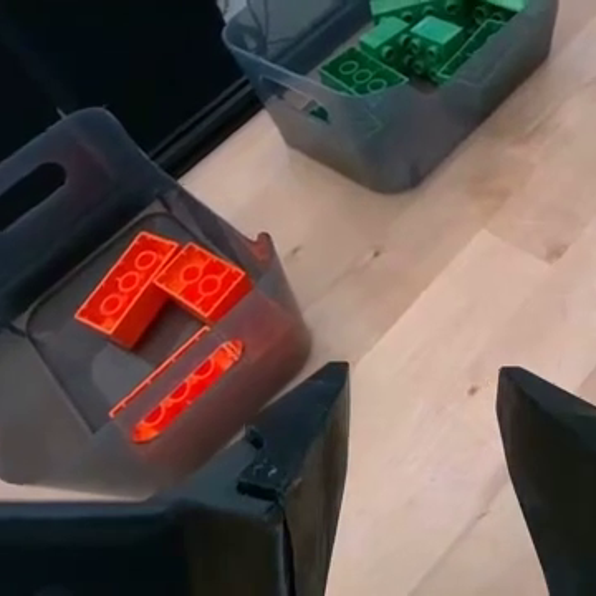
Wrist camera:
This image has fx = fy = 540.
1. If the image is read out row by row starting from the top, is the small green block at (355, 73) reached after the orange block at (123, 305)?
A) no B) yes
A
2. If the orange block at (123, 305) tows the small green block at (355, 73) behind it, which way is the pair heading in the image, right or left?
A) left B) right
A
3. With y pointing up, when moving the mouse from the orange block at (123, 305) to the small green block at (355, 73), is the vertical offset positive or negative?
A) negative B) positive
B
4. Numbering them 1 and 2 from the left in this photo, which gets number 1, the orange block at (123, 305) or the small green block at (355, 73)?
A) the orange block B) the small green block
A
